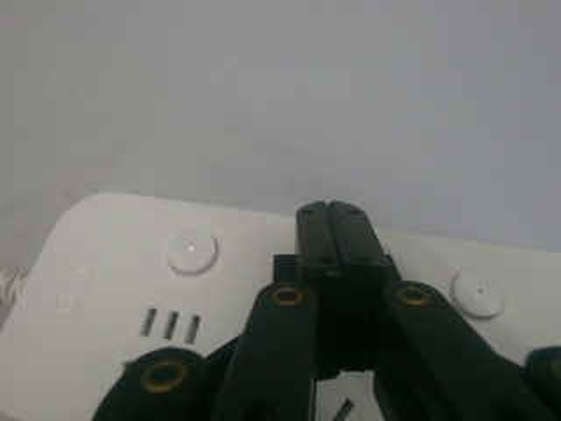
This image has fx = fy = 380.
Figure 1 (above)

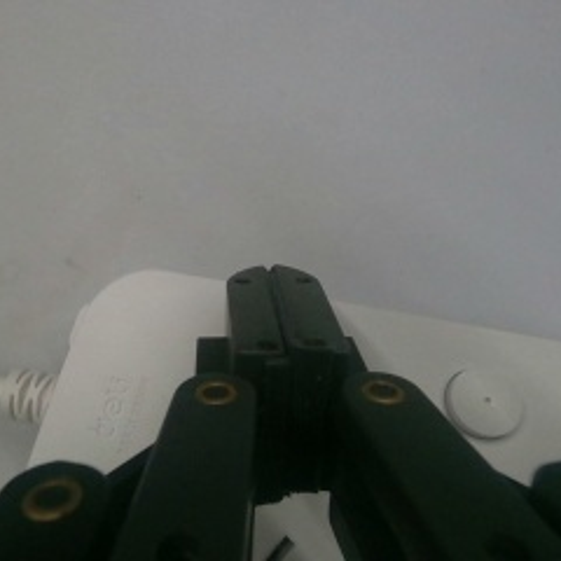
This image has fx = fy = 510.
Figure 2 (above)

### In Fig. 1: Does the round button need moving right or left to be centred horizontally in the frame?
right

